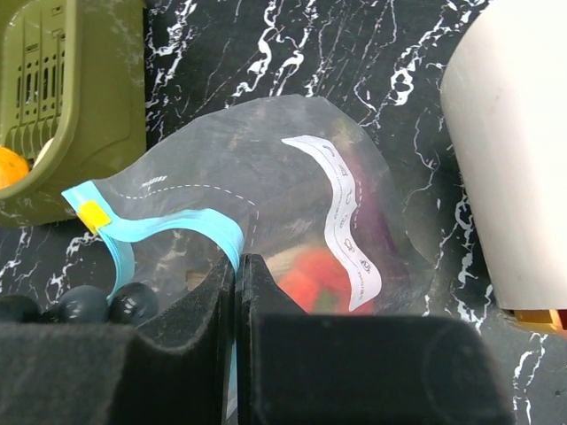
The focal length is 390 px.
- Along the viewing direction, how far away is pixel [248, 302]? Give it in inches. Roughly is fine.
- About 4 in.
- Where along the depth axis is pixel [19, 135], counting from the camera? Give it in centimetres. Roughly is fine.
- About 51 cm.
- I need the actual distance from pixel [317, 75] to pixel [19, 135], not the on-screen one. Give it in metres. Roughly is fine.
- About 0.42 m.
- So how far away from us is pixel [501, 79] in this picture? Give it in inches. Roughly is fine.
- About 8 in.
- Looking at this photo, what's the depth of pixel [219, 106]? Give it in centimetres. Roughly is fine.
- About 47 cm.
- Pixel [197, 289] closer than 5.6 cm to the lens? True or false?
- False.
